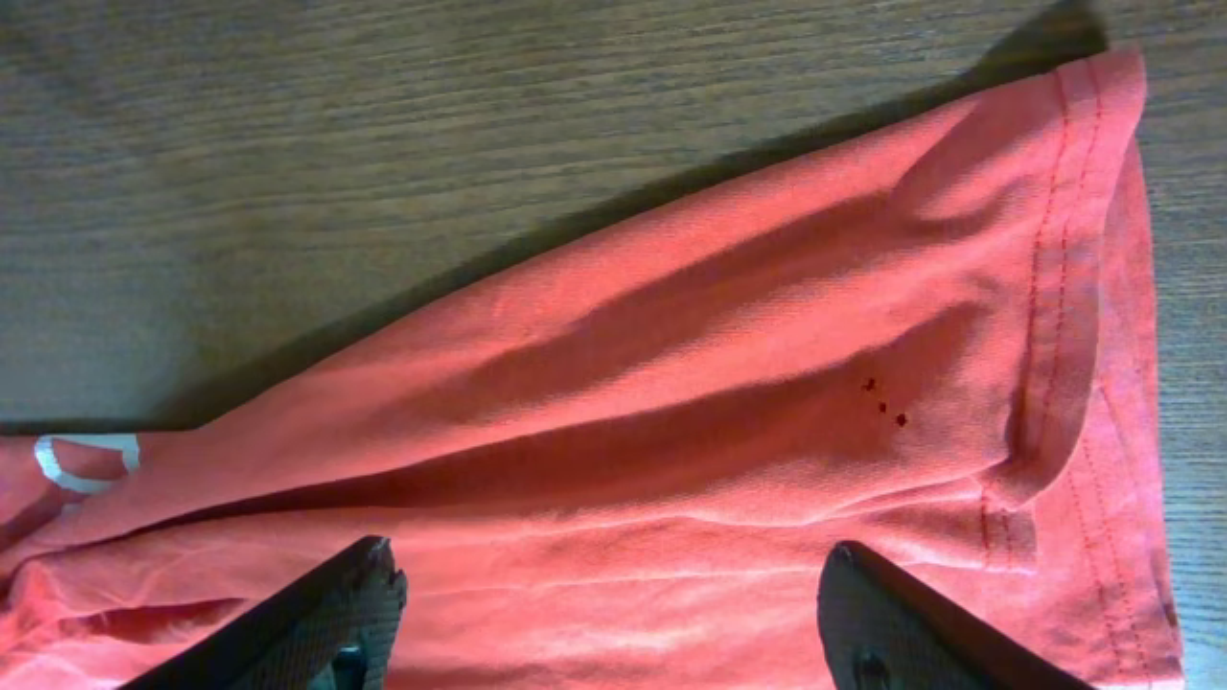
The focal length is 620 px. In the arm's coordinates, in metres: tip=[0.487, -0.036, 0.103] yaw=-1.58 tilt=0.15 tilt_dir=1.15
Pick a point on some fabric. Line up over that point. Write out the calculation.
Fabric: pixel (825, 361)
Going straight down, the gripper lands at: (655, 348)
Offset right in the picture ≈ 0.050 m
Offset up in the picture ≈ -0.005 m
Picture right, in the arm's axes = (cos(yaw), sin(yaw)) = (cos(-1.58), sin(-1.58)) = (-0.009, -1.000)
Picture up, in the arm's axes = (-sin(yaw), cos(yaw)) = (1.000, -0.009)
Move = offset right · picture right + offset up · picture up = 0.050 · (-0.009, -1.000) + (-0.005) · (1.000, -0.009) = (-0.005, -0.050) m
Goal = tip + move = (0.487, -0.036) + (-0.005, -0.050) = (0.482, -0.086) m
Distance to move = √((-0.005)² + (-0.050)²) = 0.050 m
Already lined up (within 0.02 m)? 0.050 ≥ 0.02, so no
